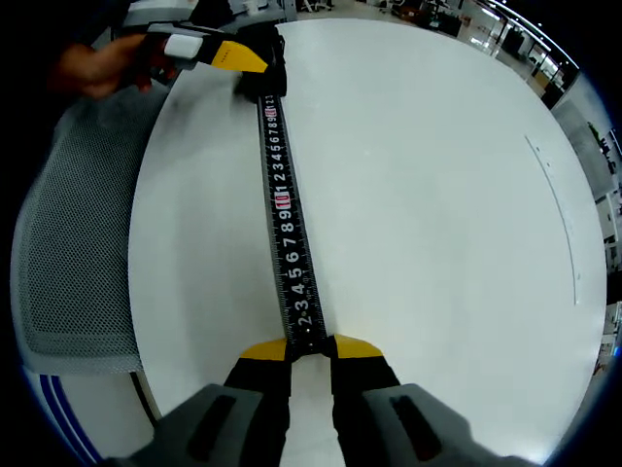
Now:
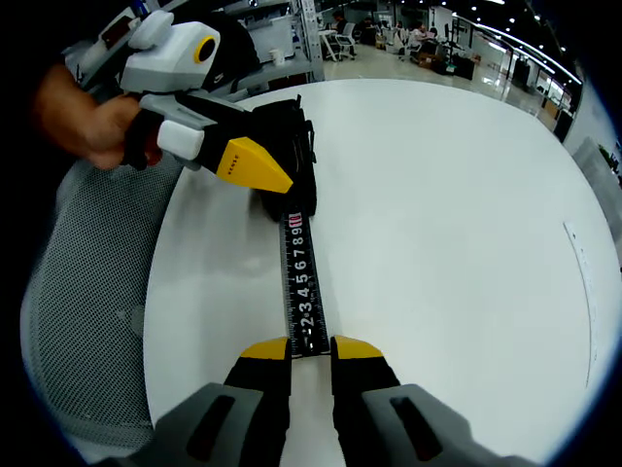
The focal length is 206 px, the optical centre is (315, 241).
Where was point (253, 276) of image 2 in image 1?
[229, 149]
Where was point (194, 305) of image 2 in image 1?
[178, 186]
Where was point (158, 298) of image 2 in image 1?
[145, 195]
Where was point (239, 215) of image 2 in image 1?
[218, 114]
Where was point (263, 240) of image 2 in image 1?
[239, 125]
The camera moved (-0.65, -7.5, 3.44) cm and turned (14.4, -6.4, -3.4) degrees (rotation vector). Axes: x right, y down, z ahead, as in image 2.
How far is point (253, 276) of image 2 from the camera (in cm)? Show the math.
Match in image 1: (229, 149)
Lens distortion: too large to triangulate
Depth: about 16.2 cm
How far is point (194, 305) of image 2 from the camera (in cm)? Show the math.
Match in image 1: (178, 186)
Lens distortion: too large to triangulate
Depth: about 15.5 cm
